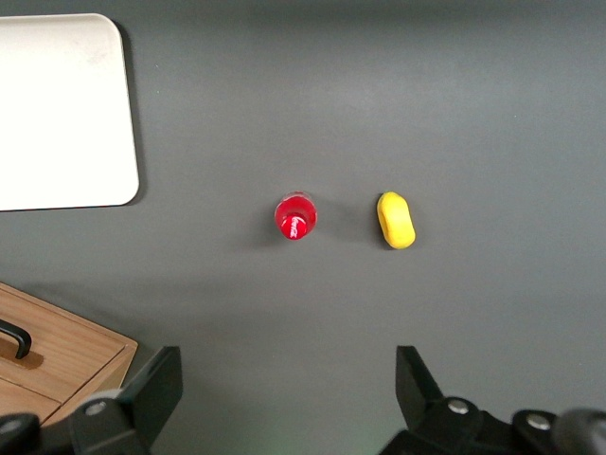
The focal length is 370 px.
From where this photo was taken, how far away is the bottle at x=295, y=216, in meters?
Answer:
about 0.405 m
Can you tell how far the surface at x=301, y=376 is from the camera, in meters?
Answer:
about 0.609 m
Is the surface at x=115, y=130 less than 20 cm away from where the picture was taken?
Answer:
no
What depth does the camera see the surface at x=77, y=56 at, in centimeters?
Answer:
about 51.2 cm
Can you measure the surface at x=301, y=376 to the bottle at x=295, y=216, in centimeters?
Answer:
about 33.2 cm
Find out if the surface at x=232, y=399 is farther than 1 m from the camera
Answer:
no
